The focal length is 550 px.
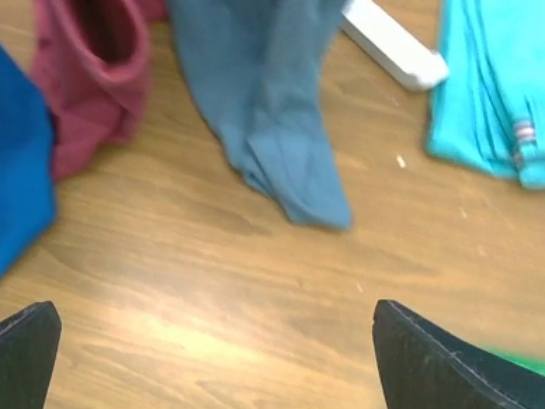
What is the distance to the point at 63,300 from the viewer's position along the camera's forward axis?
44.0 centimetres

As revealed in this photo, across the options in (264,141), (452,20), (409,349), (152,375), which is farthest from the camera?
(452,20)

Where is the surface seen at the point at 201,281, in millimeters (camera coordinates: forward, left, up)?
(439, 57, -62)

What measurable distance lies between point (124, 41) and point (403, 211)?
0.256 metres

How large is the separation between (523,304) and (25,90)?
0.441 metres

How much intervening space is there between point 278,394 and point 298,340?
4.2 cm

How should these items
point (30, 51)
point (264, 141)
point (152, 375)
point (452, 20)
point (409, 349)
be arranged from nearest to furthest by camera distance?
point (409, 349), point (152, 375), point (264, 141), point (452, 20), point (30, 51)

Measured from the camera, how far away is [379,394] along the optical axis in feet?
1.304

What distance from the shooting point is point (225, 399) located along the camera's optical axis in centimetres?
40.3

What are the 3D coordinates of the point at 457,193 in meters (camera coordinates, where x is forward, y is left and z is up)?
(0.454, -0.148, 0.008)

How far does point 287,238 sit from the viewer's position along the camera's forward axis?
449 mm

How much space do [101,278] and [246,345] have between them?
133mm

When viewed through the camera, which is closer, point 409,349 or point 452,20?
point 409,349

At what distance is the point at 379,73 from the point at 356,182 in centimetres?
10.7

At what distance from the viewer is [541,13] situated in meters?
0.484

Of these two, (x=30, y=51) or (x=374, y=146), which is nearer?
(x=374, y=146)

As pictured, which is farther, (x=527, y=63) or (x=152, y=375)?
(x=527, y=63)

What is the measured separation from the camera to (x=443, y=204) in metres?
0.451

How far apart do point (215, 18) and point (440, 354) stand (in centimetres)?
41.4

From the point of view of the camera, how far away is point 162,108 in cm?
50.5

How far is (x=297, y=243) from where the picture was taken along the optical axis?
1.465 feet

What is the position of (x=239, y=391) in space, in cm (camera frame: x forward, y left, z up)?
(40.4, 2.5, -14.0)

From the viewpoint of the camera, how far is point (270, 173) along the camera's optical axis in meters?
0.439
